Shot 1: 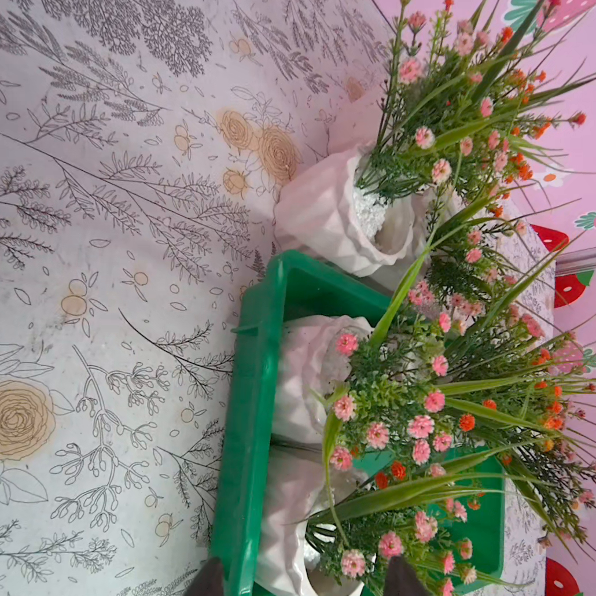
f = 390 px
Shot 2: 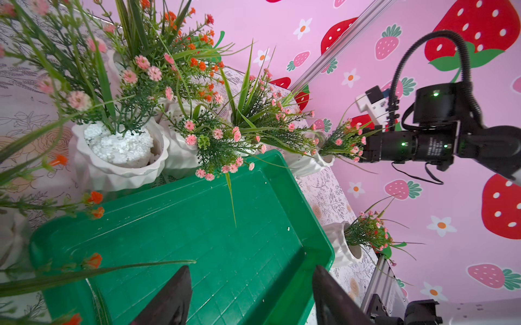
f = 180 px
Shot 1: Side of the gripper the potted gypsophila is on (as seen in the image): right
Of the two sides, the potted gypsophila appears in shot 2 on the right.
